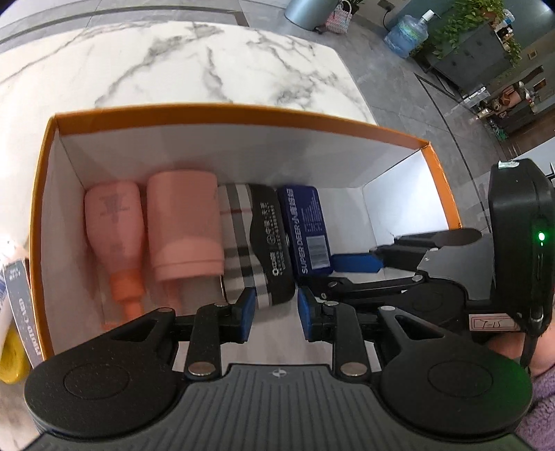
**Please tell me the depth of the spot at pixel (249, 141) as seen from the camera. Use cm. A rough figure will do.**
Depth: 16 cm.

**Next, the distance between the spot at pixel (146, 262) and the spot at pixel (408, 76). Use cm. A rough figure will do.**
That's roughly 228 cm.

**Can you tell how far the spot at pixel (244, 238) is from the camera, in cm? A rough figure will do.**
The camera is 21 cm from the spot at pixel (244, 238).

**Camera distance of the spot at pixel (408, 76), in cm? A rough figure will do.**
164 cm.

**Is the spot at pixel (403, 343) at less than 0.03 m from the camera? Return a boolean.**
False

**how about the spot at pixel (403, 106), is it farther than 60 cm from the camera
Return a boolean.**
True

